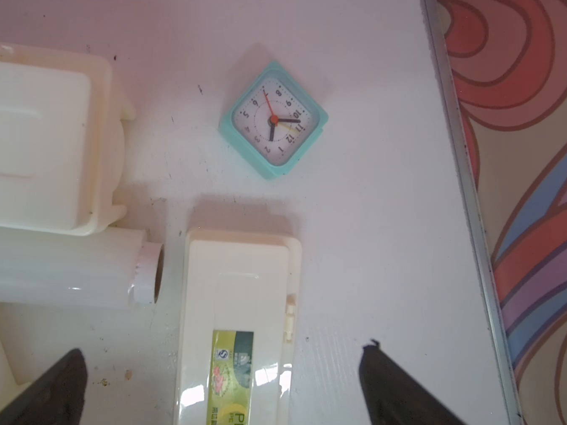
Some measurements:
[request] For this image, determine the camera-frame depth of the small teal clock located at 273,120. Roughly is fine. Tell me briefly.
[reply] I'd estimate 207 mm.
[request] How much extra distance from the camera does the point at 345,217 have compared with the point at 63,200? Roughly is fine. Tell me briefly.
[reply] By about 141 mm.
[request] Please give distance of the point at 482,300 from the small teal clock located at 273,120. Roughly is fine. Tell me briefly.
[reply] It's about 260 mm.
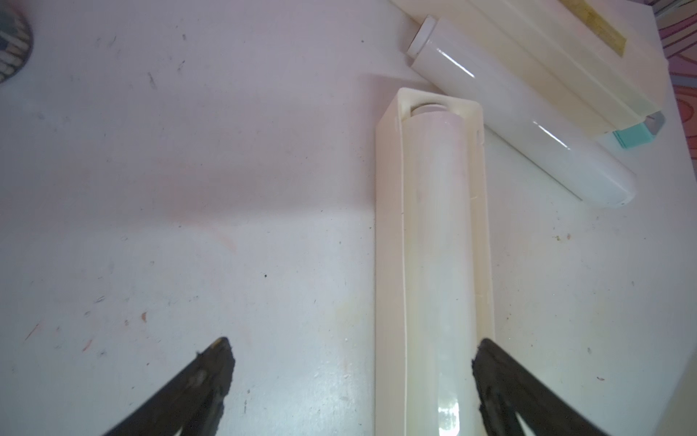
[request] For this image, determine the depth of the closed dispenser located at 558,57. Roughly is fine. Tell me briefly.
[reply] I'd estimate 277 mm.
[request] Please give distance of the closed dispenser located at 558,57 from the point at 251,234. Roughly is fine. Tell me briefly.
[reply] It's about 382 mm.
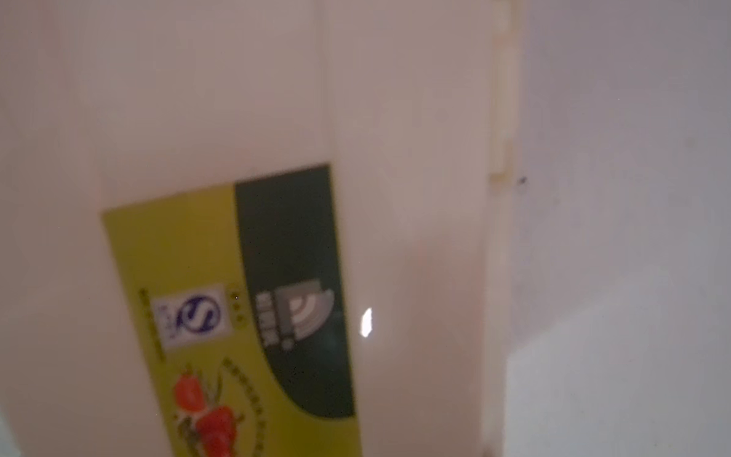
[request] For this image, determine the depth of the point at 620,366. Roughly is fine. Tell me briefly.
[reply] I'd estimate 138 mm.
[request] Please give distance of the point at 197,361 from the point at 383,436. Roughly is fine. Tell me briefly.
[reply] It's about 34 mm.
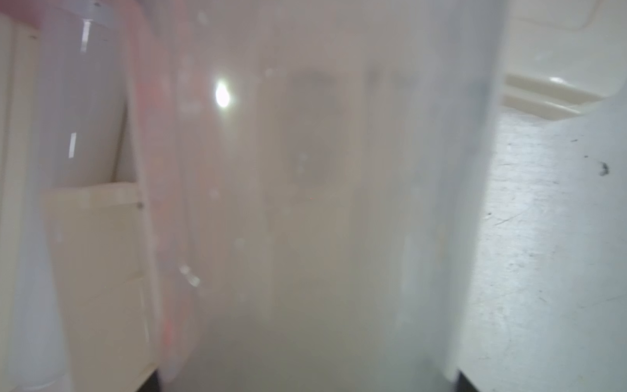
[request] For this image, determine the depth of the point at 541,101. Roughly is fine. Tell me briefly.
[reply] I'd estimate 147 mm.
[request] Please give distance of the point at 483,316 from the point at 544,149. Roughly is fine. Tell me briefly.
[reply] It's about 101 mm.
